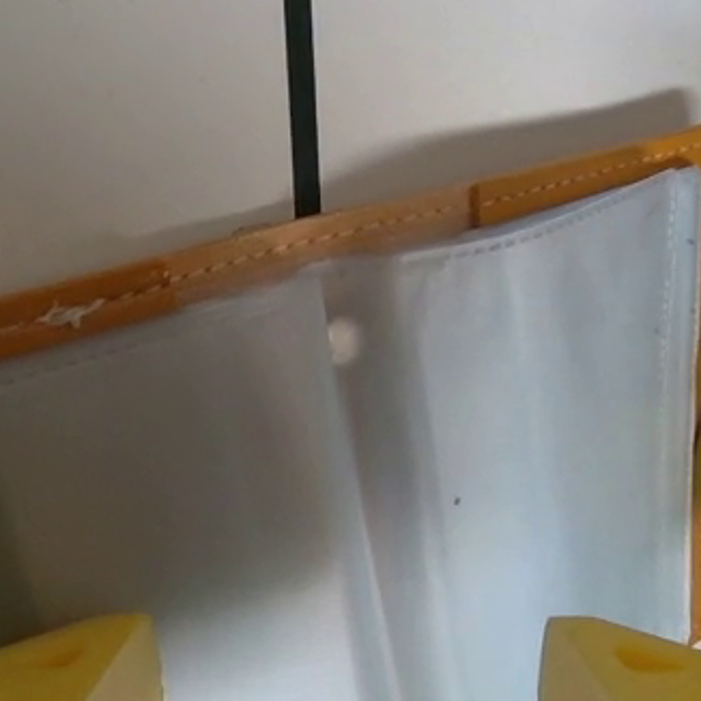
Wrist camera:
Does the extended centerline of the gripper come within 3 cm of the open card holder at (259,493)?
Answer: Yes
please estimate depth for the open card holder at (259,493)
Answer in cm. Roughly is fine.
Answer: Approx. 10 cm
